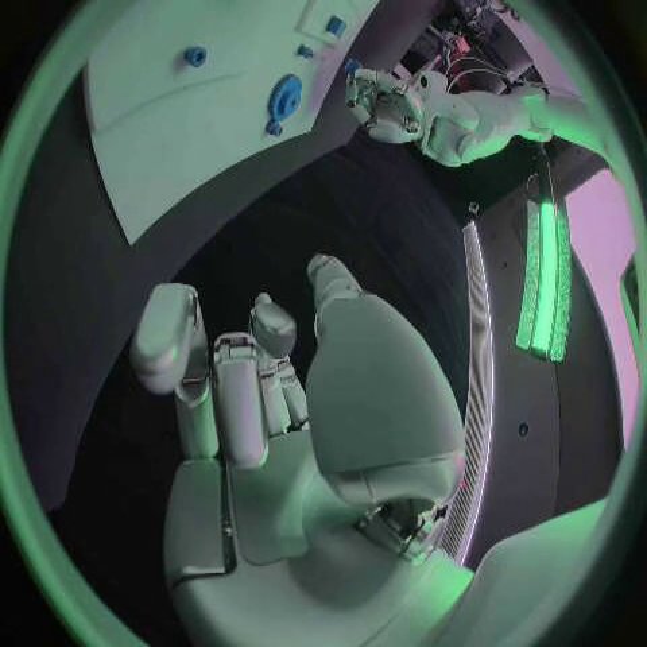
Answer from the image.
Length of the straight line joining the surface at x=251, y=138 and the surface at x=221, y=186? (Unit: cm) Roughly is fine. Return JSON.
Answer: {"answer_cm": 8}
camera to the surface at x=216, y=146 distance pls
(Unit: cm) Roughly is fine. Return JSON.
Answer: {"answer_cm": 16}
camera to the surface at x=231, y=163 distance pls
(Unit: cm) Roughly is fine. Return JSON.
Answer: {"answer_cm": 21}
